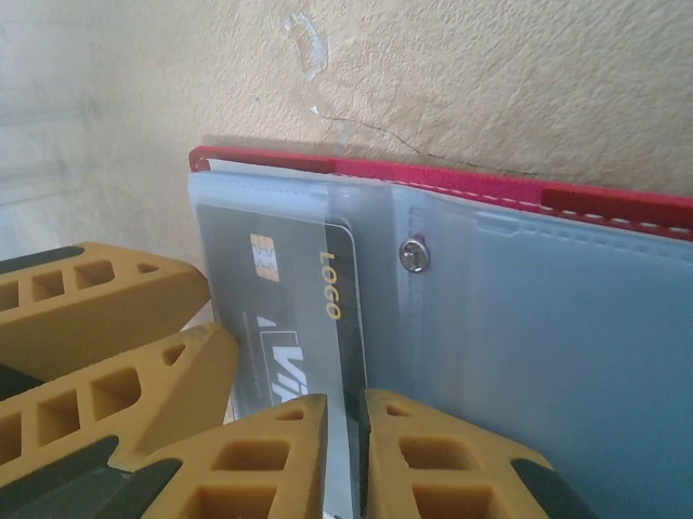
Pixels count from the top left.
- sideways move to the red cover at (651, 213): 1.5in right.
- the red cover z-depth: 2.1in.
